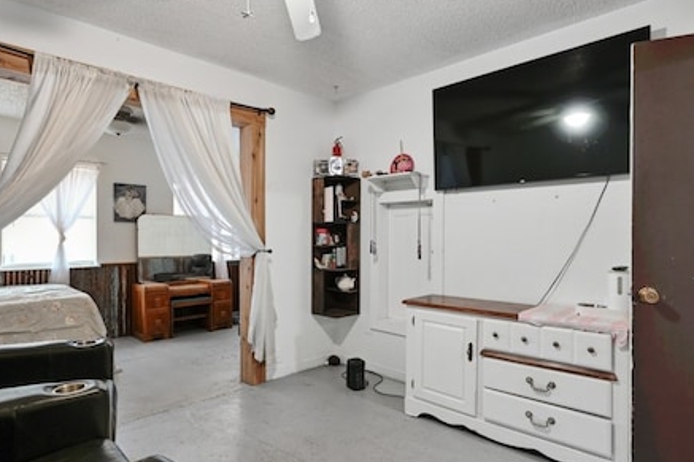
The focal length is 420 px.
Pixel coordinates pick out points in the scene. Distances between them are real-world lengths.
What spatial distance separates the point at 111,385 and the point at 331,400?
1.78m

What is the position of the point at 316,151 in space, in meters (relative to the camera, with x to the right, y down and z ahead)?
(-0.30, -0.76, 4.02)

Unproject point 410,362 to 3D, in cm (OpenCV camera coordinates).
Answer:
(43, 91, 293)

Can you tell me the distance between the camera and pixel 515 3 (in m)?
2.46

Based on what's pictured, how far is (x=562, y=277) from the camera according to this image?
2723mm

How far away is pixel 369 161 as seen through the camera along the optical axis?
3875mm

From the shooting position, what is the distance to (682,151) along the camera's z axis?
196 centimetres

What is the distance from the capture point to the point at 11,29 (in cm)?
234

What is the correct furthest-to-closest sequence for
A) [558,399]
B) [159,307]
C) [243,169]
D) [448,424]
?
[159,307]
[243,169]
[448,424]
[558,399]

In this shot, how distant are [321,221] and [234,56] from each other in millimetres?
1543

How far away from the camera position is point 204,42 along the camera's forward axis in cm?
288

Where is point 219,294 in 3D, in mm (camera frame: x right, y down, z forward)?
(-1695, 839, 5521)

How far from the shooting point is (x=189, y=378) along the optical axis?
3591 millimetres

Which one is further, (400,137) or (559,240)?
(400,137)

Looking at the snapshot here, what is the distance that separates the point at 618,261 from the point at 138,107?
128 inches

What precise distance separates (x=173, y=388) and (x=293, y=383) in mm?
954

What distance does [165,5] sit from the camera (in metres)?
2.40

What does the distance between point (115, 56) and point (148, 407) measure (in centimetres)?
242

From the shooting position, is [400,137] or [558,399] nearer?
[558,399]

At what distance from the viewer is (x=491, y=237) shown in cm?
307

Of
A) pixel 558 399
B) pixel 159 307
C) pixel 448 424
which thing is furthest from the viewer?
pixel 159 307

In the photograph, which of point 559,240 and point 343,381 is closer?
point 559,240

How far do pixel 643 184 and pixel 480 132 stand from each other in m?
1.20
